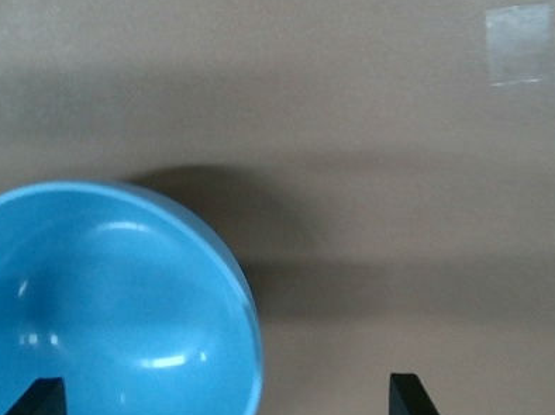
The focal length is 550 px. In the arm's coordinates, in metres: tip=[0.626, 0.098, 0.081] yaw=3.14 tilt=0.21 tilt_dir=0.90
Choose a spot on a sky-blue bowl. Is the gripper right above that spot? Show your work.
Sky-blue bowl: at (92, 336)
Spot straight below the gripper: (250, 322)
Gap right in the picture ≈ -0.083 m
Gap up in the picture ≈ -0.034 m
Picture right, in the arm's axes = (cos(yaw), sin(yaw)) = (cos(3.14), sin(3.14)) = (-1.000, 0.002)
Picture up, in the arm's axes = (-sin(yaw), cos(yaw)) = (-0.002, -1.000)
Move = gap right × picture right + gap up × picture up = -0.083 × (-1.000, 0.002) + (-0.034) × (-0.002, -1.000) = (0.083, 0.034) m
Goal = tip + move = (0.626, 0.098) + (0.083, 0.034) = (0.709, 0.132) m
Distance to move = √(0.083² + 0.034²) = 0.090 m
Lined up (within 0.02 m)? 0.090 ≥ 0.02, so no
